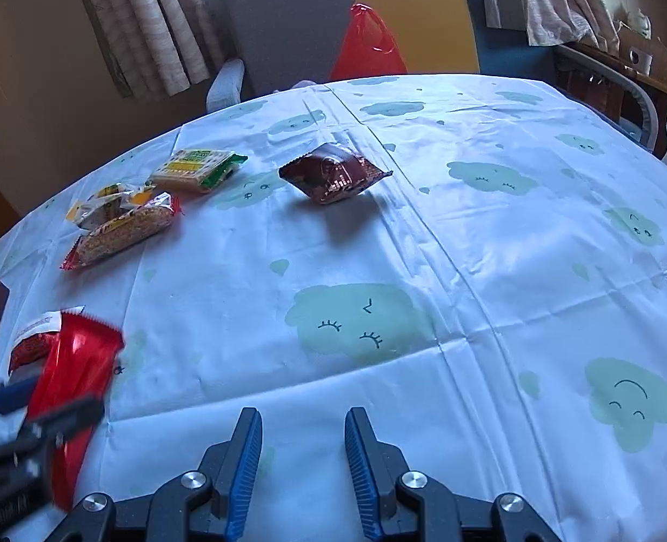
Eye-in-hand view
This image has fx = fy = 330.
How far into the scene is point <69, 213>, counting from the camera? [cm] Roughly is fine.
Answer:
About 24 centimetres
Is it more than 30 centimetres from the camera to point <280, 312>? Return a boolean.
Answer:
False
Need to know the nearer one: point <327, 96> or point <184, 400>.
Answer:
Point <184, 400>
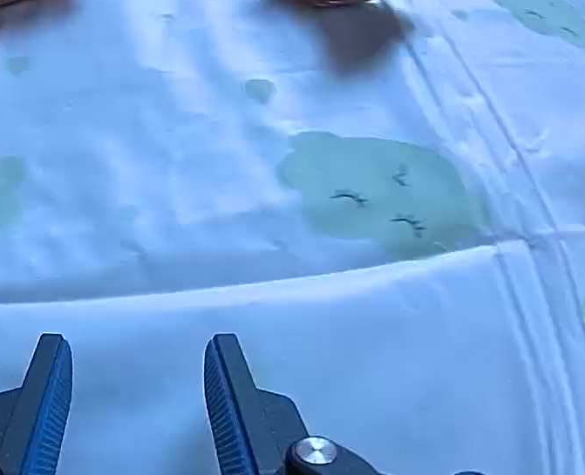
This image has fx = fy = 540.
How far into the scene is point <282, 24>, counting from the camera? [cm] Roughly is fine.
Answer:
About 21 centimetres
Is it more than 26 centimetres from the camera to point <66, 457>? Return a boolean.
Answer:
False
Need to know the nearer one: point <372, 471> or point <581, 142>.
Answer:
Point <372, 471>
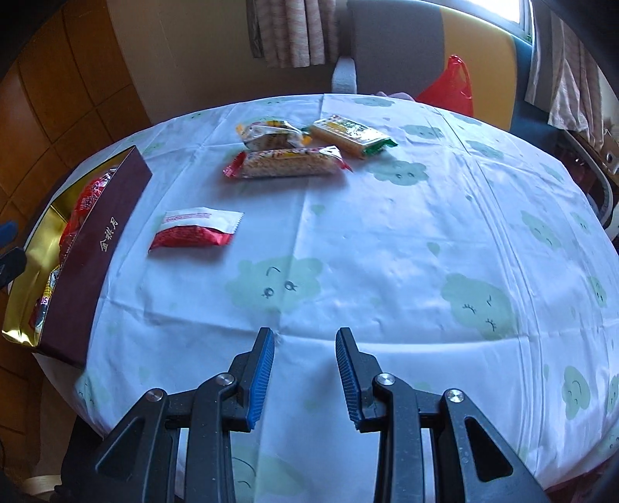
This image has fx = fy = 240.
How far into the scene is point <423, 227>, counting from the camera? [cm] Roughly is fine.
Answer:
About 18 centimetres
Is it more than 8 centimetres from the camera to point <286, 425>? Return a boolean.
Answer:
True
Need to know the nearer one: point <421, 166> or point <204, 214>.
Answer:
Point <204, 214>
